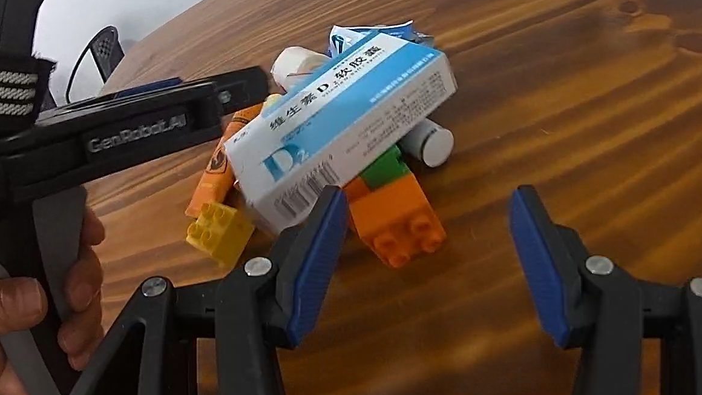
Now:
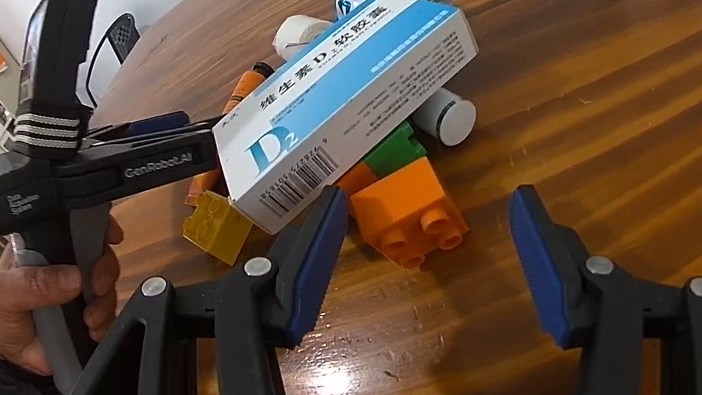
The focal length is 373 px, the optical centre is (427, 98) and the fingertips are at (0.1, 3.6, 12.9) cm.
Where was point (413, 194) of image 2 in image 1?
[403, 202]
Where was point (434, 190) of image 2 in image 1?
[420, 200]
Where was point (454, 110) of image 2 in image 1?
[435, 137]
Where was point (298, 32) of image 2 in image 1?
[296, 62]
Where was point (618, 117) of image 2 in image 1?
[575, 144]
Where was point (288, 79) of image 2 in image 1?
[295, 104]
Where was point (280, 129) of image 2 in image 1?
[291, 146]
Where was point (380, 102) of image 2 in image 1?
[377, 127]
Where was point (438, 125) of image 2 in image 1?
[421, 149]
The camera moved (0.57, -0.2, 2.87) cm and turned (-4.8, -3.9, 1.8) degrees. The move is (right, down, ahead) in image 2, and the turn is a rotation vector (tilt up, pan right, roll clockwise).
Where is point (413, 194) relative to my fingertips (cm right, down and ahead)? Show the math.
Same point in image 1: (403, 202)
Lens distortion: small
Without the rotation = (403, 202) rotated by (4.8, 3.9, -1.8) degrees = (431, 169)
Disparity in y = 169 - 194 = -25 px
Pixels from centre = 169 - 98 = 71 px
Depth = (focal length · move down - pixels from centre · move ahead) / disparity = (373 · (-0.2) - 71 · 2.87) / (-25) = (-74.6 - 203.77) / (-25) = -278.37 / (-25) = 11.1 cm
Right of the camera = (x - centre x) · depth / focal length = (413 - 427) · 11.1 / 373 = -0.4 cm
Down from the camera = (y - centre y) · depth / focal length = (194 - 98) · 11.1 / 373 = 2.9 cm
From the fingertips = (right, down, depth) - fingertips = (-0.4, 2.9, 11.1) - (0.1, 3.6, 12.9) = (-0.5, -0.7, -1.8) cm
Would closing now pinch that exact spot? maybe
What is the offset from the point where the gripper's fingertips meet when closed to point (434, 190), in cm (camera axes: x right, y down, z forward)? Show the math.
Same point in image 1: (420, 200)
Lens distortion: small
Without the rotation = (420, 200) rotated by (4.8, 3.9, -1.8) degrees = (448, 167)
Disparity in y = 167 - 190 = -23 px
Pixels from centre = 167 - 98 = 69 px
Depth = (focal length · move down - pixels from centre · move ahead) / disparity = (373 · (-0.2) - 69 · 2.87) / (-23) = (-74.6 - 198.03) / (-23) = -272.63 / (-23) = 11.9 cm
Right of the camera = (x - centre x) · depth / focal length = (434 - 427) · 11.9 / 373 = 0.2 cm
Down from the camera = (y - centre y) · depth / focal length = (190 - 98) · 11.9 / 373 = 2.9 cm
From the fingertips = (right, down, depth) - fingertips = (0.2, 2.9, 11.9) - (0.1, 3.6, 12.9) = (0.1, -0.7, -1.0) cm
Would closing now pinch that exact spot? yes
